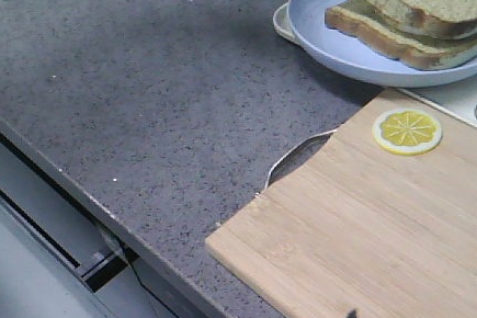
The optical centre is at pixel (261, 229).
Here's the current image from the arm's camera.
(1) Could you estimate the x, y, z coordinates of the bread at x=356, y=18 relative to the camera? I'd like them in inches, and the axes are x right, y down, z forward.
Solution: (3.7, -8.3, 21.3)
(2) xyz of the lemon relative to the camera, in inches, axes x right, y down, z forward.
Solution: (4.9, -3.3, 18.4)
